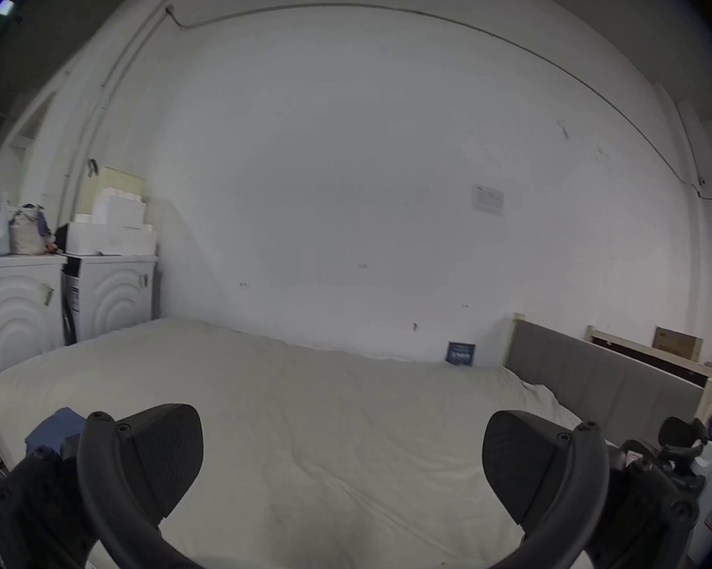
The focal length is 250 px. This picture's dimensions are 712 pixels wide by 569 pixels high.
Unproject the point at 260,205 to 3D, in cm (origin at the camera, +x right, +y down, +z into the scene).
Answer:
(-53.1, -44.8, 130.3)

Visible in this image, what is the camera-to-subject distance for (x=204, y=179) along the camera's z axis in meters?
1.289

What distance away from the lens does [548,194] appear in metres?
1.317

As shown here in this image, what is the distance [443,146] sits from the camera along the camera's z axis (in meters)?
1.292

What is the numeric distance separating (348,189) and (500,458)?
136.9cm

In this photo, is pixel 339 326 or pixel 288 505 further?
pixel 339 326

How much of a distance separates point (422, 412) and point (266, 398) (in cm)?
50.1

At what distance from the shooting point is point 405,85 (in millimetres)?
1265

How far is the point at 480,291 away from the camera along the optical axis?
4.399ft

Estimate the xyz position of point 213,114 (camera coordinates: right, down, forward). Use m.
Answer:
(-0.943, -1.160, 1.263)

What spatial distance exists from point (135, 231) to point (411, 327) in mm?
1652

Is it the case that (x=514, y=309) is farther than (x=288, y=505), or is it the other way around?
(x=514, y=309)

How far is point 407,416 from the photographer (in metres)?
0.705

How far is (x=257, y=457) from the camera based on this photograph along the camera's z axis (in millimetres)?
429

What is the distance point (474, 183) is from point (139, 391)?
1787mm

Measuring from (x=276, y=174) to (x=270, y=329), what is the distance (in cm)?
88.2

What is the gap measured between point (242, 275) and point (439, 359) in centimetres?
121.9

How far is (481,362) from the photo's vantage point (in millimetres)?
1360

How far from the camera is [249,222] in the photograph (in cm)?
130.7

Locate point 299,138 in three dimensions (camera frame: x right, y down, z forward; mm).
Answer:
(-322, -853, 1283)
